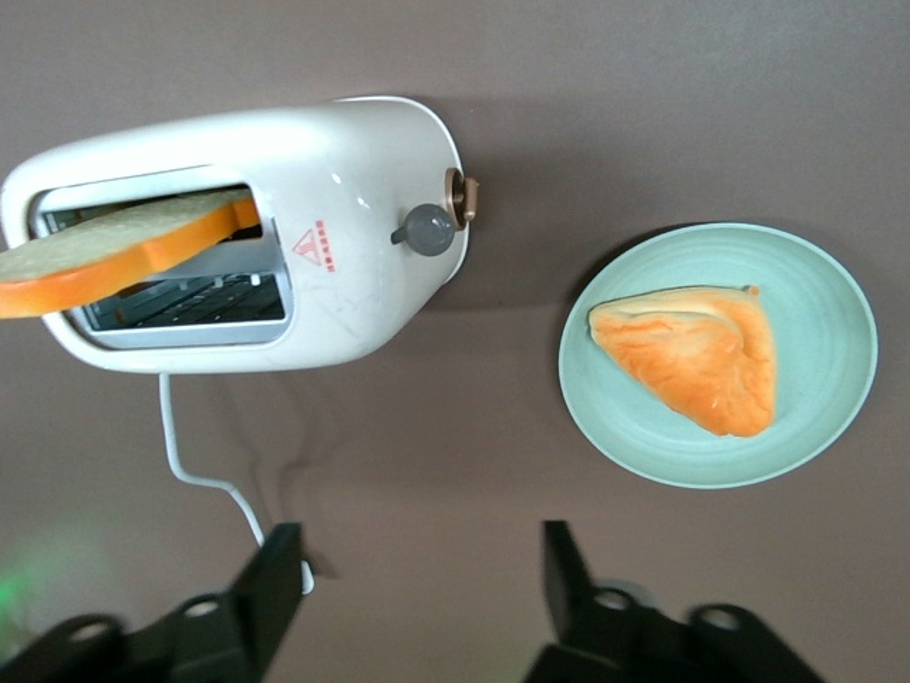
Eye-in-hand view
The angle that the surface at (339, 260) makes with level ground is 5°.
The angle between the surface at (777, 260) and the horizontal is 18°.
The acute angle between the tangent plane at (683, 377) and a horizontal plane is 8°.
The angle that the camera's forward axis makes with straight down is 27°.
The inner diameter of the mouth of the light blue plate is 8 in.
